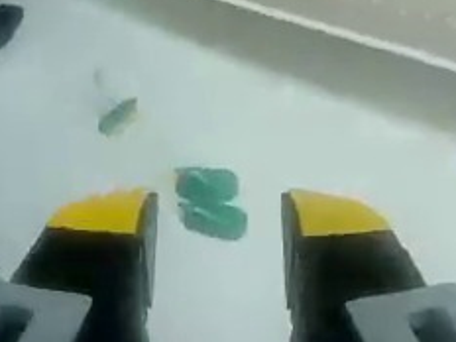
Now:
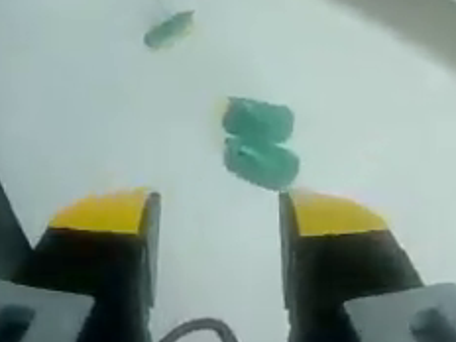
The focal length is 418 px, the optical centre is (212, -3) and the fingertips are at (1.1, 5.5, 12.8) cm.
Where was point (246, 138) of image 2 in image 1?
[197, 201]
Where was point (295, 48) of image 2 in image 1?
[232, 117]
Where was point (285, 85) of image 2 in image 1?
[227, 151]
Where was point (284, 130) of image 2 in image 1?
[230, 190]
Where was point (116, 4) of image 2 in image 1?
[65, 97]
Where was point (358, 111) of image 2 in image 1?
[294, 163]
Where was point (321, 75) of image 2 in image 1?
[257, 137]
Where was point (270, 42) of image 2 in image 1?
[208, 115]
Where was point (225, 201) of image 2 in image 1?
[186, 256]
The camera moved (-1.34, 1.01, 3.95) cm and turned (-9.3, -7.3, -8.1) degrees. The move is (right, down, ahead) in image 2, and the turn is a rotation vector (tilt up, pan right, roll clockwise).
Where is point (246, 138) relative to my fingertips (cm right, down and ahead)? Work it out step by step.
In image 1: (197, 201)
Lens distortion: too large to triangulate
Depth by eye ≈ 24.8 cm
Right of the camera ≈ 2.1 cm
Down from the camera ≈ 8.8 cm
From the fingertips = (right, down, depth) − fingertips = (2.1, 8.8, 24.8) − (1.1, 5.5, 12.8) = (1.0, 3.3, 12.0) cm
Is that point where the fingertips would close? no
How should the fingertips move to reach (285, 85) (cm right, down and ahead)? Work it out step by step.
In image 1: (227, 151)
Lens distortion: too large to triangulate
Depth by eye ≈ 28.3 cm
Right of the camera ≈ 5.1 cm
Down from the camera ≈ 6.2 cm
From the fingertips = (right, down, depth) − fingertips = (5.1, 6.2, 28.3) − (1.1, 5.5, 12.8) = (4.0, 0.7, 15.5) cm
Is that point where the fingertips would close? no
